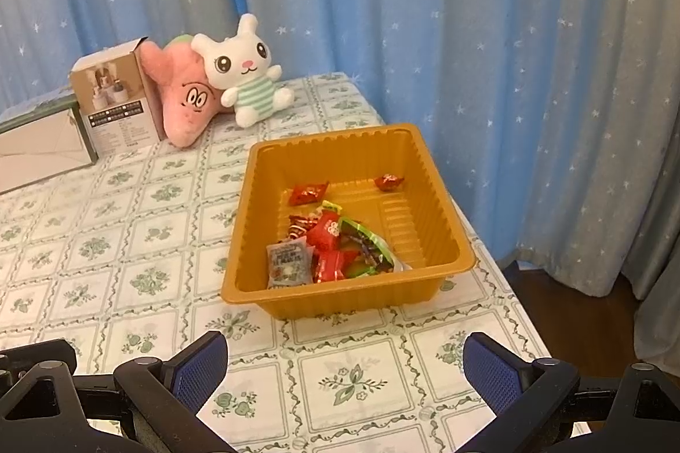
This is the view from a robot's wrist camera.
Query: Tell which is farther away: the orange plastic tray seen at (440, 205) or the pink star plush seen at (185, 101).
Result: The pink star plush
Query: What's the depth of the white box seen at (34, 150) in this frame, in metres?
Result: About 0.653 m
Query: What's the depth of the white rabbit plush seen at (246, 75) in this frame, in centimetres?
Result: About 67.7 cm
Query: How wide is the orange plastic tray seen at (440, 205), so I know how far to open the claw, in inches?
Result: About 8.5 in
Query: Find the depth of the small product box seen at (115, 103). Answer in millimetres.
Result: About 670 mm
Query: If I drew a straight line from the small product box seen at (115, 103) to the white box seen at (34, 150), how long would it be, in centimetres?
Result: About 19.2 cm
